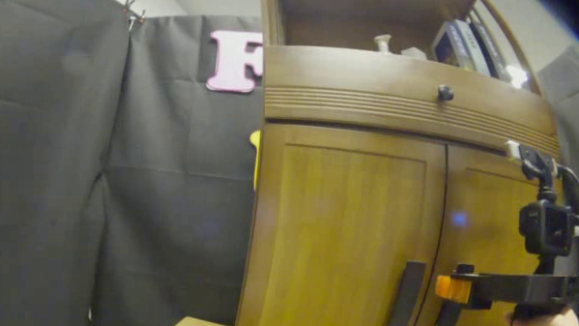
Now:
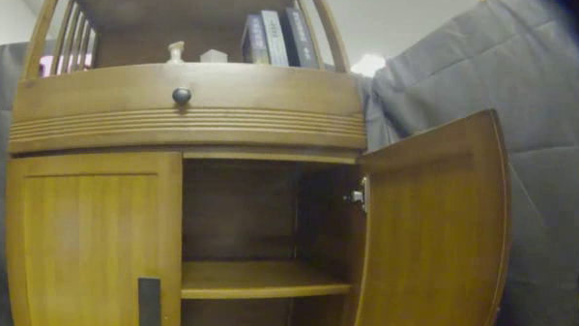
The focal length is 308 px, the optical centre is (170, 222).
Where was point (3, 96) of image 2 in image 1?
[176, 66]
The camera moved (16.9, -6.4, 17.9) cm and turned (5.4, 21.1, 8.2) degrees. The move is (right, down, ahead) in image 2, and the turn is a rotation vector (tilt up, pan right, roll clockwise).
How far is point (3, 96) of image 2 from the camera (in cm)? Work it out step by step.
Same point in image 1: (176, 66)
Lens distortion: too large to triangulate
Depth by eye ≈ 113.0 cm
